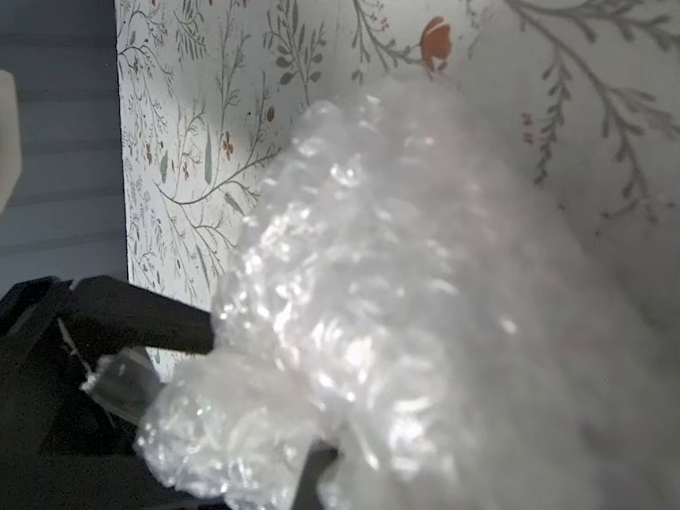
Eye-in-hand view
> Along the viewing direction, how far away is point <167, 474>?
A: 0.19m B: 0.03m C: 0.06m D: 0.11m
D
> Does point <527, 100> sit beyond the 0.2m mark from the camera?
A: No B: Yes
A
> What's the depth of point <124, 69> in this frame?
A: 0.47m B: 0.29m C: 0.76m
A
> Along the viewing direction, how far away is point <12, 423>?
A: 0.13m B: 0.06m C: 0.08m
A
